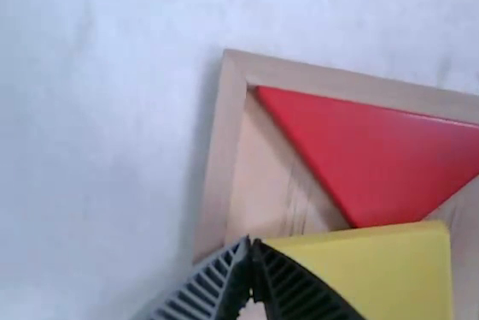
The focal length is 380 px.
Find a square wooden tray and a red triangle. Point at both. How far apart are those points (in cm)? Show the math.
Square wooden tray: pixel (262, 192), depth ~ 13.5 cm
Red triangle: pixel (388, 165), depth ~ 13.4 cm
Gap across the image ~ 4.5 cm
Depth gap = 13.5 - 13.4 = 0.1 cm
Distance = sqrt(gap across the image**2 + depth gap**2) = sqrt(4.5**2 + 0.1**2) = 4.5 cm
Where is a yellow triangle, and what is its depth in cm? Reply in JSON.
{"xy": [391, 272], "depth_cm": 12.4}
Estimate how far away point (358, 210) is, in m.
0.133
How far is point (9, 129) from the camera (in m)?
0.127
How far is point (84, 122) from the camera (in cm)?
12.9
